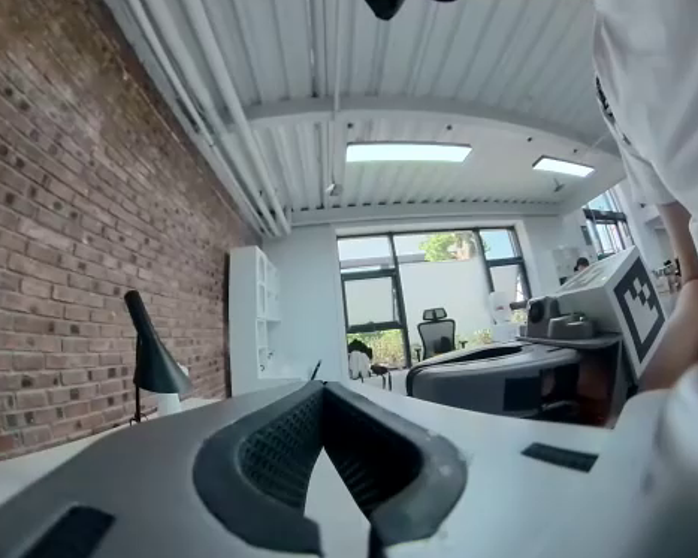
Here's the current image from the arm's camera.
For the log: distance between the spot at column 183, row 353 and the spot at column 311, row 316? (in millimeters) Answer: That's roughly 2001 millimeters.
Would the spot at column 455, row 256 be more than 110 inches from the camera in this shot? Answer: yes
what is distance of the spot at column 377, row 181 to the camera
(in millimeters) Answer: The camera is 2912 millimeters from the spot at column 377, row 181.
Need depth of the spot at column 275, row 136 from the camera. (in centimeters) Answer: It's 189.2 centimeters away.
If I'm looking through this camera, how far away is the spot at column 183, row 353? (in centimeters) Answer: The spot at column 183, row 353 sits about 114.1 centimeters away.
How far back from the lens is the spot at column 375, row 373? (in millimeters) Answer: Looks like 3066 millimeters.
